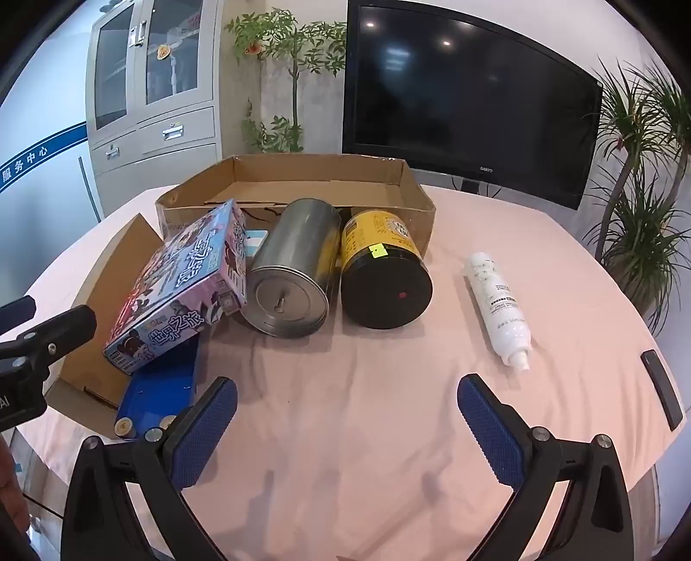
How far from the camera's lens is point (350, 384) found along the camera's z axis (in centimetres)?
20.1

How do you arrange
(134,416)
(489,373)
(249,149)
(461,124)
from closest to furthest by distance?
1. (134,416)
2. (489,373)
3. (461,124)
4. (249,149)

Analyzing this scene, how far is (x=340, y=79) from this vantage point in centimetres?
97.1

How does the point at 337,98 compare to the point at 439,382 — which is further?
the point at 337,98

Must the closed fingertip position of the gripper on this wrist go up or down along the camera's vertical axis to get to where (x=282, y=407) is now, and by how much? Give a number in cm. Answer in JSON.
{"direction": "down", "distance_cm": 4.3}

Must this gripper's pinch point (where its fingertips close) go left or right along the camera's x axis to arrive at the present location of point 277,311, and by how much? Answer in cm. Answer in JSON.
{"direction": "left", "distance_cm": 6.0}

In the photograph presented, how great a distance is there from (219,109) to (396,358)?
1.060 m

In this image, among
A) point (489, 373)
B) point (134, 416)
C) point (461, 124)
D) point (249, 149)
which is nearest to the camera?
point (134, 416)

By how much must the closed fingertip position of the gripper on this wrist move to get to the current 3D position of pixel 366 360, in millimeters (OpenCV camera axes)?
(15, 15, 90)

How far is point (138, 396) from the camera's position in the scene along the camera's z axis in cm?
15.7

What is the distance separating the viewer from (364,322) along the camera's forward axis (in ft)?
0.813

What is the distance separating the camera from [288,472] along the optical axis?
0.478 feet

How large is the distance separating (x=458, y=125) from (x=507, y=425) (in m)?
1.167

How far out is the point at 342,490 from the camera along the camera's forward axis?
0.456 feet

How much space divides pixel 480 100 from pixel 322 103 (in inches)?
29.51

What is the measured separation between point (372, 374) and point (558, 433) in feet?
0.597

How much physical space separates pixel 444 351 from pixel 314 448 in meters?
0.139

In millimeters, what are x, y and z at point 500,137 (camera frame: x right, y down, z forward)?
(655, -688, 852)

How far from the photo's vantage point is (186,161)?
0.843m

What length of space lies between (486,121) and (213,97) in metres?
1.086

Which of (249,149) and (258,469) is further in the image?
(249,149)

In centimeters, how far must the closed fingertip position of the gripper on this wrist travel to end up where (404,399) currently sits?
8.6

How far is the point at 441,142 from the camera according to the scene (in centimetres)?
92.1

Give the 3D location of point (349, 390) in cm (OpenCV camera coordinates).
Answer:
(0.2, 7.0, 19.7)

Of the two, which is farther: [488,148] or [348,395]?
[488,148]

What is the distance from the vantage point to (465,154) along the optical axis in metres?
0.935

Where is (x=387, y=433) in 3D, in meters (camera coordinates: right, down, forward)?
(0.028, 0.095, 0.171)
